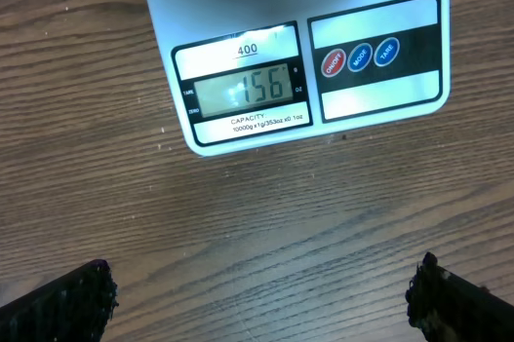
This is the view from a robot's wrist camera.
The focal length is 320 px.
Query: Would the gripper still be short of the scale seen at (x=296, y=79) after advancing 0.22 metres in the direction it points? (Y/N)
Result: N
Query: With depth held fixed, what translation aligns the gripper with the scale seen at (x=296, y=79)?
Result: 0.015 metres right and 0.039 metres up
